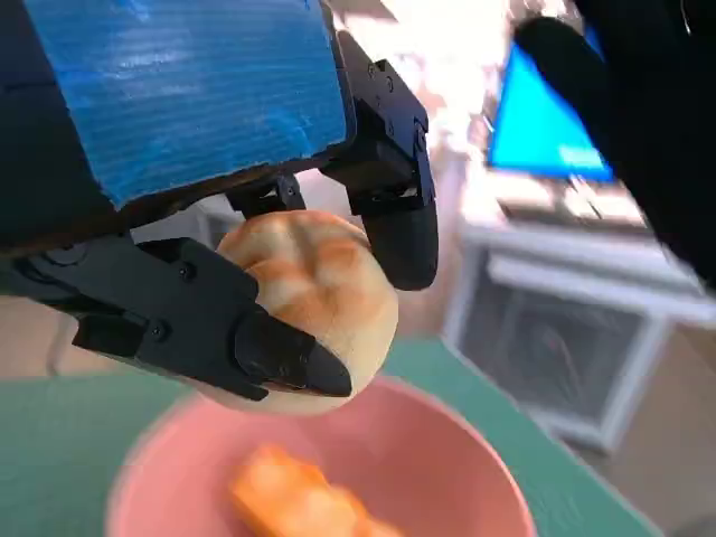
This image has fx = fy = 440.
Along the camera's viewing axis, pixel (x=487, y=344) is 1.192 m out.
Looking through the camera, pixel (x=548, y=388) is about 1.233 m away.
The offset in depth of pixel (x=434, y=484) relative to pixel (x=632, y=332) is -0.829 m.
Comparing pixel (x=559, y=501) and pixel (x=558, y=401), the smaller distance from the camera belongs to pixel (x=559, y=501).
